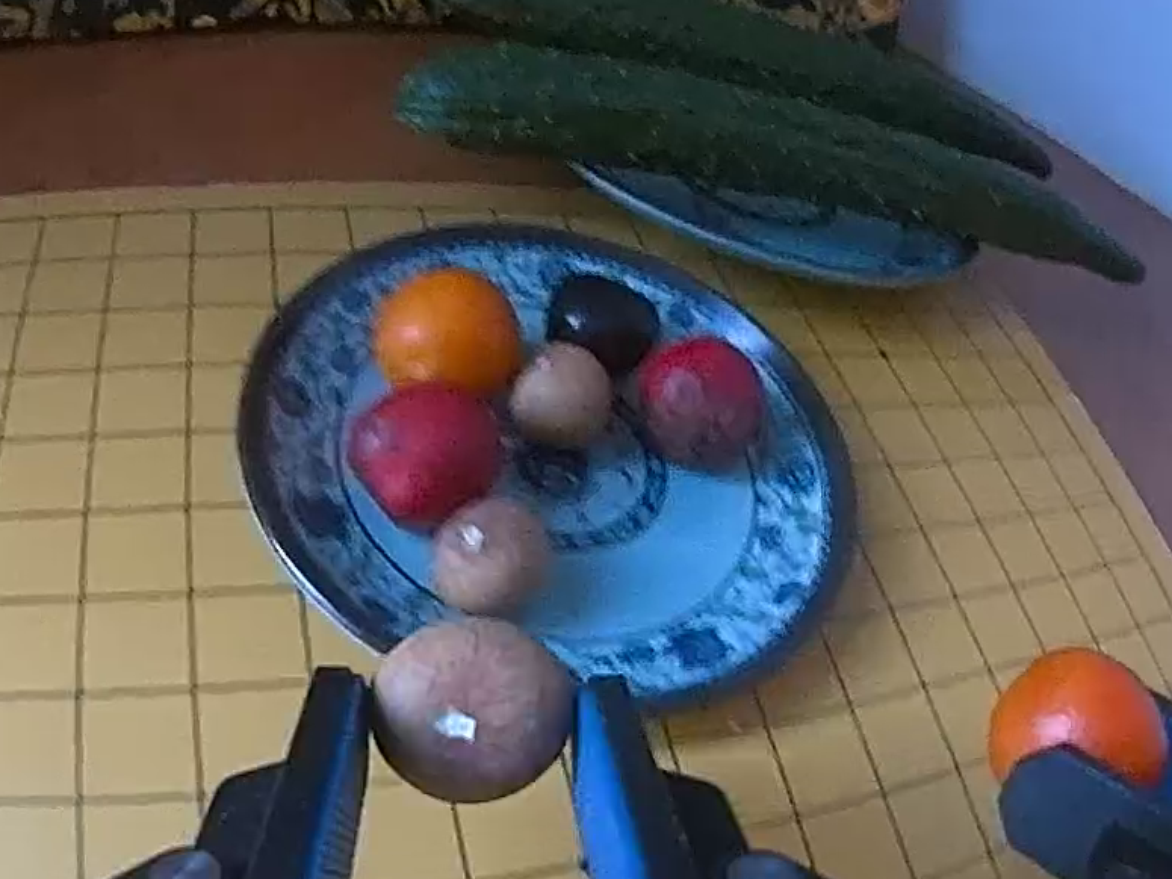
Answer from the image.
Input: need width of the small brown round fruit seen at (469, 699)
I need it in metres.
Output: approx. 0.025 m
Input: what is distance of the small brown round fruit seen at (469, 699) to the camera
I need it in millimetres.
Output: approx. 114 mm
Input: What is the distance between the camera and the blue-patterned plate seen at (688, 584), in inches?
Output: approx. 8.1 in
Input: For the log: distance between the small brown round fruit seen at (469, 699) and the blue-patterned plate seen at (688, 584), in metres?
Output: approx. 0.105 m
